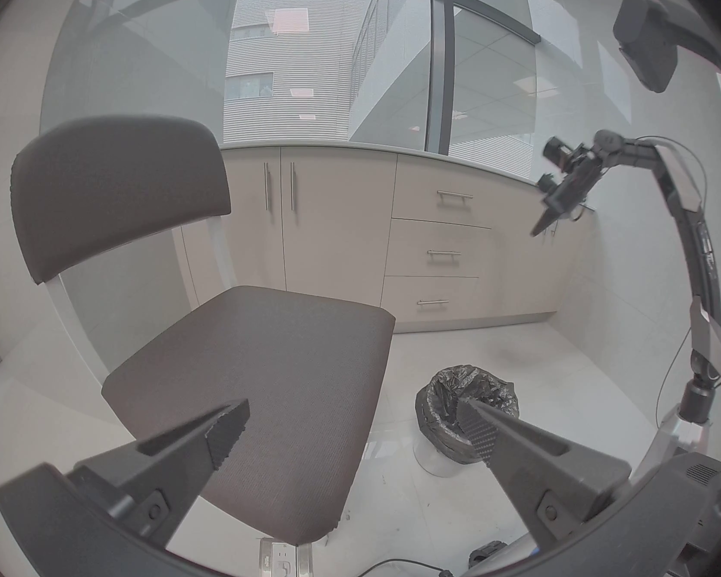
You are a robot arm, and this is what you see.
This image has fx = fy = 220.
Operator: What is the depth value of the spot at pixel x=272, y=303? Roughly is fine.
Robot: That's 42 cm.
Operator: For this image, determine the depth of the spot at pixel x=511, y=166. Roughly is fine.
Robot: It's roughly 123 cm from the lens.
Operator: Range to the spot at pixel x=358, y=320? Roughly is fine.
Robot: It's 38 cm away.
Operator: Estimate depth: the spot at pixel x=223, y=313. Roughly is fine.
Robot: 37 cm, roughly.
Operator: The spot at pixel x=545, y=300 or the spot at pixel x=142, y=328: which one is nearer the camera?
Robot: It looks like the spot at pixel x=142, y=328 is nearer.
